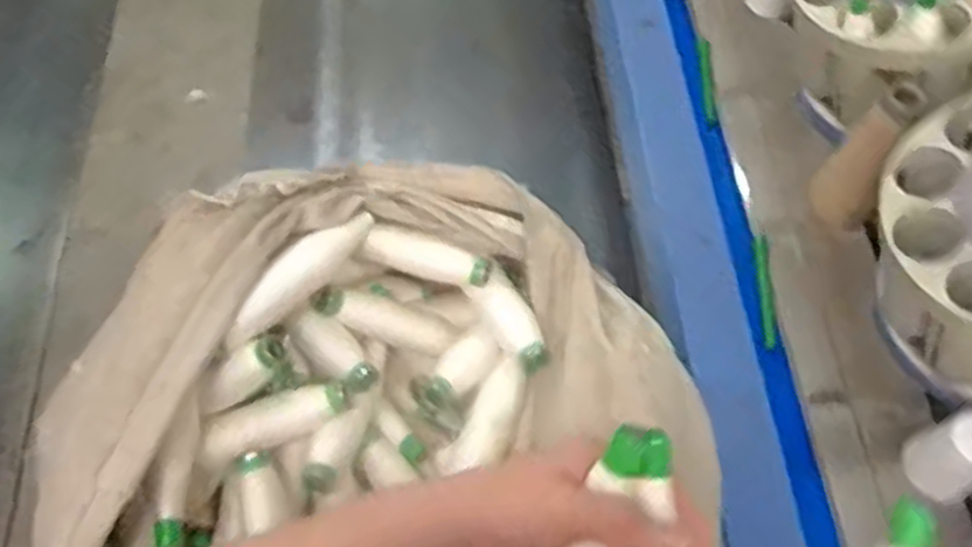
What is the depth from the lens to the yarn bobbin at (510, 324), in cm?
73.5
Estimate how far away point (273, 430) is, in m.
0.665
